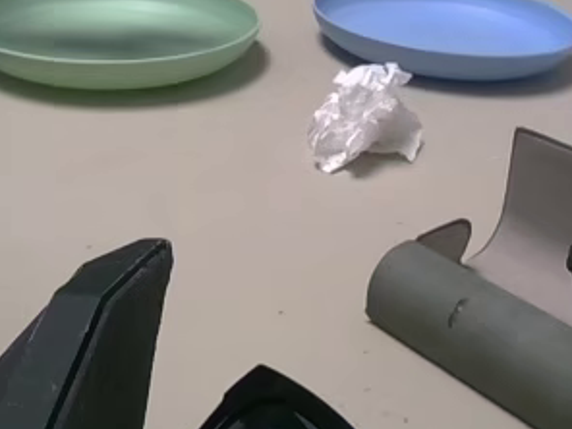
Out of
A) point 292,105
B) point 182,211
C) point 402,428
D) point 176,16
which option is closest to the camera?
point 402,428

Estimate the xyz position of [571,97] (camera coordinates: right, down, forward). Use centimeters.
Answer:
(18.0, -7.4, 47.3)

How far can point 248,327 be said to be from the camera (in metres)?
0.26

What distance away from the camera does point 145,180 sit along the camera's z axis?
33.9 cm

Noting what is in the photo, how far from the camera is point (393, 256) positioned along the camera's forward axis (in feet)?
0.85

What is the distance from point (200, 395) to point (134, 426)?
12.2 centimetres

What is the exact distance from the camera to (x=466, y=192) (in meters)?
0.35

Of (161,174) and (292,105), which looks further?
(292,105)

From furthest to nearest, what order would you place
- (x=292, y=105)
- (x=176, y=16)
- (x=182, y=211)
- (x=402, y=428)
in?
(x=176, y=16)
(x=292, y=105)
(x=182, y=211)
(x=402, y=428)

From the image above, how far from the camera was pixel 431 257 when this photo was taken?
255mm

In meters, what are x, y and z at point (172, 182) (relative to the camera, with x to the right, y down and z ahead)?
(-0.049, -0.015, 0.339)

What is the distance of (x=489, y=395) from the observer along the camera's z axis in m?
0.23

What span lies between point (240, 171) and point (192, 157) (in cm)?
2.6

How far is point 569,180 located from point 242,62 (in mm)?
253

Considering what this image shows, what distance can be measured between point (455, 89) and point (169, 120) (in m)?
0.19

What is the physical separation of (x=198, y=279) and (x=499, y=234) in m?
0.12

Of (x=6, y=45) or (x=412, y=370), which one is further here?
(x=6, y=45)

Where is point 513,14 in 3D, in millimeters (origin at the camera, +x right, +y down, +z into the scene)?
(178, -156, 585)

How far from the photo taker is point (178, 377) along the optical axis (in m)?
0.23

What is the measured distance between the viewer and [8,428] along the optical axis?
0.08 metres

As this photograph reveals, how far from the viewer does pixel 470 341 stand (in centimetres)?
23.7

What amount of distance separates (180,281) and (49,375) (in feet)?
0.61

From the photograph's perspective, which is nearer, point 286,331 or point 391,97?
point 286,331
